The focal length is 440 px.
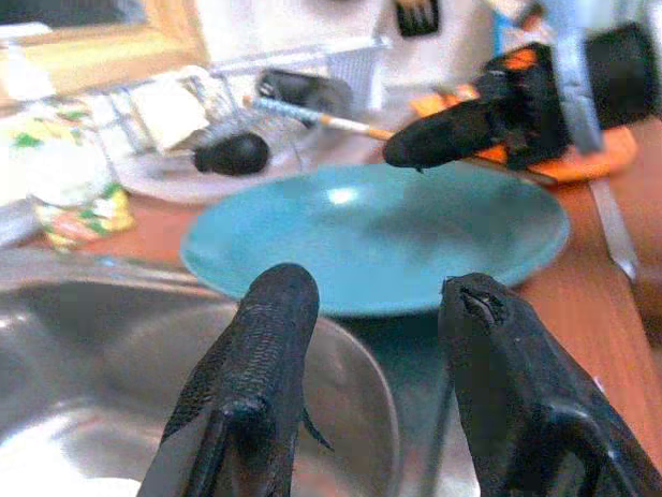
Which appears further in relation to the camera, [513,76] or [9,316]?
[9,316]

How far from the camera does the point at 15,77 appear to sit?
13.92 inches

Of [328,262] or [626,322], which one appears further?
[328,262]

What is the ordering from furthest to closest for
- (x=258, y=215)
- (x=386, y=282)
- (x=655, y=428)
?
(x=258, y=215), (x=386, y=282), (x=655, y=428)

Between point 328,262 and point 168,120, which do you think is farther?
point 168,120

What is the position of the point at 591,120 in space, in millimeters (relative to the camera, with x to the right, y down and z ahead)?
(121, -59, 197)

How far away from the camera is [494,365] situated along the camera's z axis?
0.069 metres

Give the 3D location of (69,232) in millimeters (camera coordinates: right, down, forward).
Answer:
(-237, -14, 393)

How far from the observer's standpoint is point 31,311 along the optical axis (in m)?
0.348

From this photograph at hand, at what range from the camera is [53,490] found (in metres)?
0.343

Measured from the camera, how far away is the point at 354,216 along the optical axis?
13.51 inches

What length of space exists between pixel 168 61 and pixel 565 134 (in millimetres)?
615

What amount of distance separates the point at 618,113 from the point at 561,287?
3.93 inches

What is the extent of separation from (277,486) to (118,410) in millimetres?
384

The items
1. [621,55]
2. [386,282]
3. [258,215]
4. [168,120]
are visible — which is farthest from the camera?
[168,120]

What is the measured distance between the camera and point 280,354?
0.067 m

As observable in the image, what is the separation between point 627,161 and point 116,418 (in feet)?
1.724

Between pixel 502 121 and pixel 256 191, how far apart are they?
19.3 cm

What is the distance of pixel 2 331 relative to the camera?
0.345 metres

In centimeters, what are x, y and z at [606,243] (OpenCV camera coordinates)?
(18.5, -0.4, 28.4)

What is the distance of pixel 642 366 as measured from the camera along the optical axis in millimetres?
192

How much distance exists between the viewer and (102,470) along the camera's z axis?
353mm

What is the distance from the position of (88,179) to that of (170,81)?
0.612 feet
